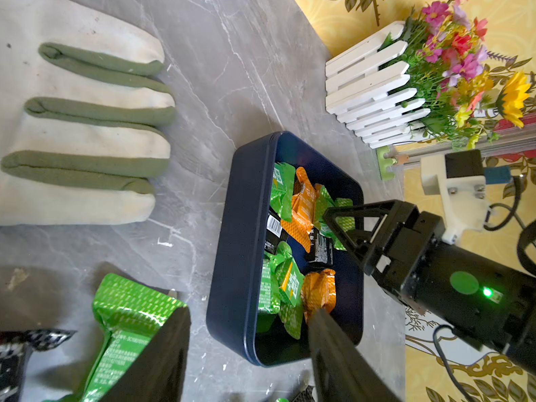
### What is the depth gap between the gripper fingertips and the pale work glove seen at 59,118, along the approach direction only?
8.6 cm

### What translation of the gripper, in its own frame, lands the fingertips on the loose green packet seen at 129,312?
8.2 cm left, 5.5 cm down, 4.5 cm forward

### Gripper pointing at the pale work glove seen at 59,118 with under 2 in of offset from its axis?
no

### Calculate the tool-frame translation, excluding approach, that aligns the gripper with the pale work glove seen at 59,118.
11.7 cm left, 6.2 cm up

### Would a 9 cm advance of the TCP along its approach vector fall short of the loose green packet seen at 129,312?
no

